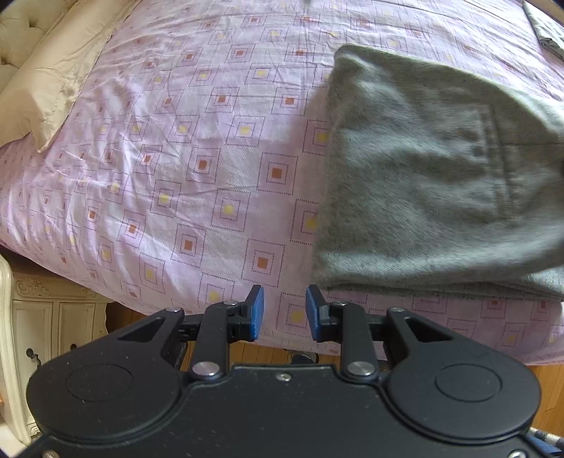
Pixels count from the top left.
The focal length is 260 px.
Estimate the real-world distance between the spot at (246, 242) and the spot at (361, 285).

around 0.113 meters

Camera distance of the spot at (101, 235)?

around 0.282 meters

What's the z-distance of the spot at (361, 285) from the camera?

around 0.221 meters

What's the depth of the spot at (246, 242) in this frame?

around 0.251 meters

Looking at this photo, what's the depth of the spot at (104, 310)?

around 0.723 meters

